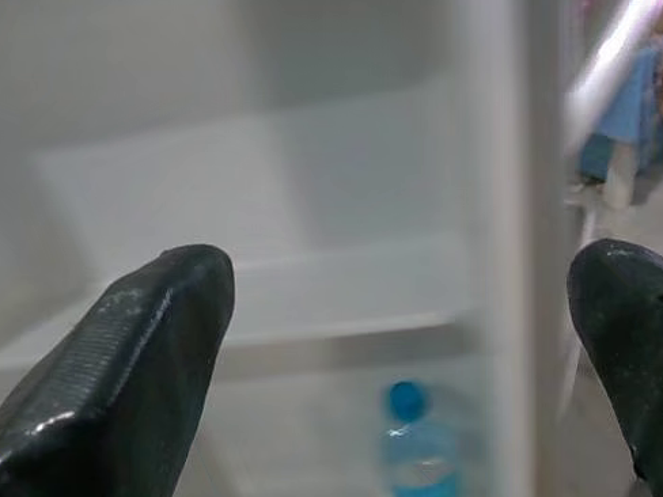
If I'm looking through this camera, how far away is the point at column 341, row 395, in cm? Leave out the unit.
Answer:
46.6
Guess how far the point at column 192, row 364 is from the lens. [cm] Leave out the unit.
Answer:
8.1
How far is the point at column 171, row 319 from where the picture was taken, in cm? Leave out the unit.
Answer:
7.3
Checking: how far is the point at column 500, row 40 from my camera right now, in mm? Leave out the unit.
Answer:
228
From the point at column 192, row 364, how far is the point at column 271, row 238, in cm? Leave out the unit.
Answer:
29.6
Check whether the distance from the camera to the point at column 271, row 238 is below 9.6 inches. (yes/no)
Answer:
no
